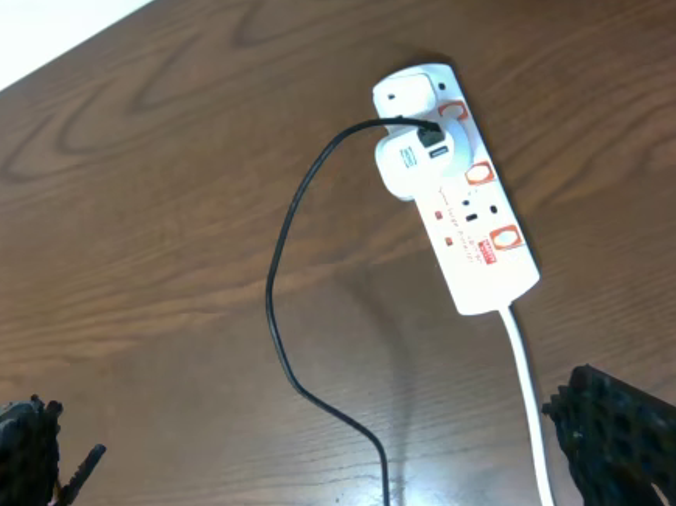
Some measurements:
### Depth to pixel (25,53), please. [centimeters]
53.9 cm

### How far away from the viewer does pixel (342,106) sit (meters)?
0.462 m

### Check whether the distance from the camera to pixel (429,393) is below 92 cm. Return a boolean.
true

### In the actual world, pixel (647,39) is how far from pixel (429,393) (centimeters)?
32.2 cm

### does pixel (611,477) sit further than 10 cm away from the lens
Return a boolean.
false

